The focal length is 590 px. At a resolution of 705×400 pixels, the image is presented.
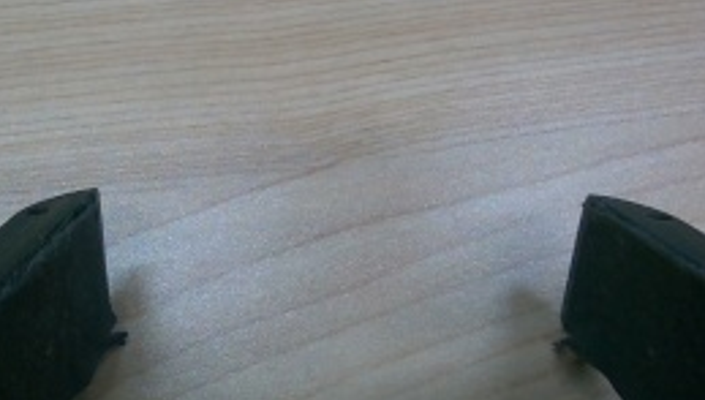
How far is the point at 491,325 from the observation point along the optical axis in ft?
0.343

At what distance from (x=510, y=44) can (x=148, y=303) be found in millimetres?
94

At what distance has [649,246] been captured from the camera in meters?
0.078

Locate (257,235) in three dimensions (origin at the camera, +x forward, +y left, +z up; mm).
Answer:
(107, 18, -7)

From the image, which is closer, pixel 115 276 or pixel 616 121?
pixel 115 276

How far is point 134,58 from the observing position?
4.86 inches

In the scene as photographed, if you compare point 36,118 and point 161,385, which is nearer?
point 161,385

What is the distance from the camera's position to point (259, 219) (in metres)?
0.109

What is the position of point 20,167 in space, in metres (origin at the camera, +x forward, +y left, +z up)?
(0.109, 0.065, 0.006)

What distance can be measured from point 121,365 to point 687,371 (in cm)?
8.0

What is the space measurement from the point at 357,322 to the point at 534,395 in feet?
0.101

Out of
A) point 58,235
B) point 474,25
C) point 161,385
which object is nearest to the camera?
point 58,235

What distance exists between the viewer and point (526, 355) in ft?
0.337

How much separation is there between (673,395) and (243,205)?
0.237ft

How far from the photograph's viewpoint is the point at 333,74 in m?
0.127

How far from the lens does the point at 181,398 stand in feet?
0.304

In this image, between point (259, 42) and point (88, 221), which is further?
point (259, 42)

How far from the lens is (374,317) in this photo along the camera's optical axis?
0.103 metres

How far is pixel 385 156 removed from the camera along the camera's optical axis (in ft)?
0.388

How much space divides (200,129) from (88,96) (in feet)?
0.083

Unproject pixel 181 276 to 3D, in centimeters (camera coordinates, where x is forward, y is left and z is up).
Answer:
(10.2, 3.1, -1.4)

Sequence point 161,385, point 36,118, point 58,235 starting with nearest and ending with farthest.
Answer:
point 58,235 → point 161,385 → point 36,118

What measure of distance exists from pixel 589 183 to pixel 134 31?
100 millimetres
